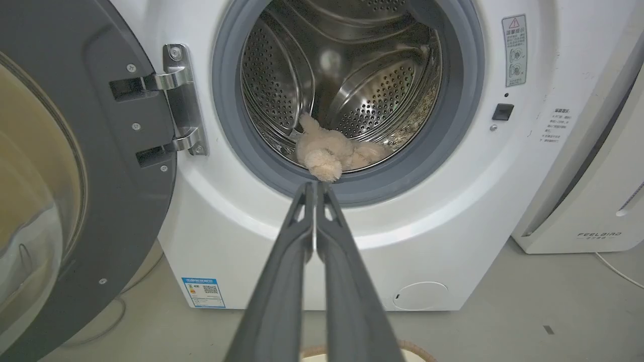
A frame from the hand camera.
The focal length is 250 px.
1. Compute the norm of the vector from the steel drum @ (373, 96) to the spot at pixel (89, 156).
About 0.619 m.
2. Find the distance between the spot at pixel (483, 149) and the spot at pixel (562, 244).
About 0.622 m.
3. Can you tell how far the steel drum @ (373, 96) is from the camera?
The camera is 0.682 m from the steel drum @ (373, 96).
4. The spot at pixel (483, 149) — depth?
0.347 m.
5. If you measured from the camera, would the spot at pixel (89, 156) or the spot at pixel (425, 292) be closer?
Looks like the spot at pixel (89, 156).
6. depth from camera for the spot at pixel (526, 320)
That's 0.554 m.
